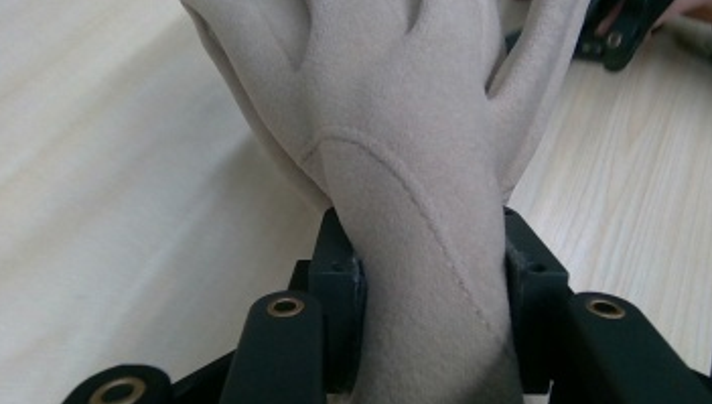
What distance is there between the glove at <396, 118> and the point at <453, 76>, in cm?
1.7 cm
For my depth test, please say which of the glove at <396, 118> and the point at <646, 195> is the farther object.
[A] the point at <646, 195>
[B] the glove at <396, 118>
[A]
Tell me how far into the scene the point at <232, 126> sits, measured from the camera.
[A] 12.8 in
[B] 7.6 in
[B]
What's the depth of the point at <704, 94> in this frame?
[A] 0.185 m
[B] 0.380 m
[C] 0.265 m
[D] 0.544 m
[C]
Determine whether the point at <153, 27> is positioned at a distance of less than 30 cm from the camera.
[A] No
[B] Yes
[B]
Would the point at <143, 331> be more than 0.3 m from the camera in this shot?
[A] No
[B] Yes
[A]
